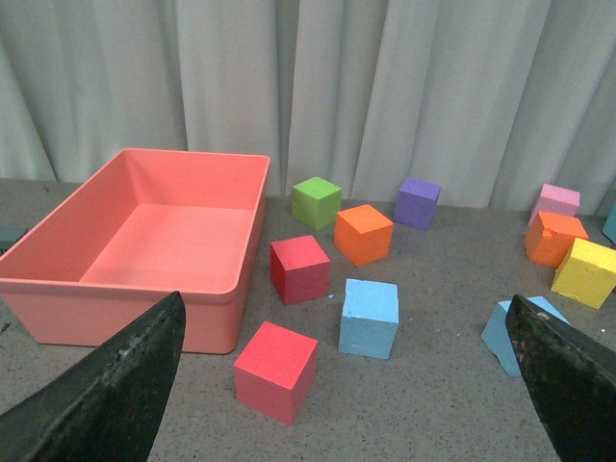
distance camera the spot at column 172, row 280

53 cm

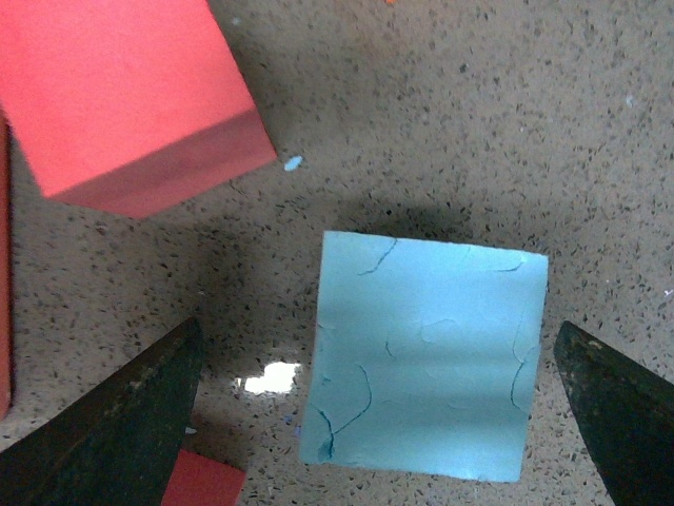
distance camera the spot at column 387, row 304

11 cm

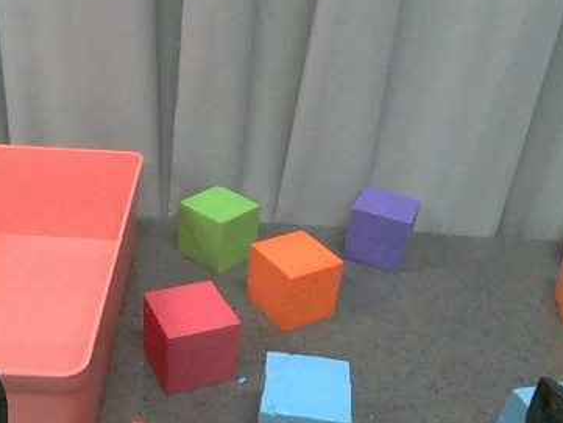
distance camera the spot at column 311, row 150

72 cm

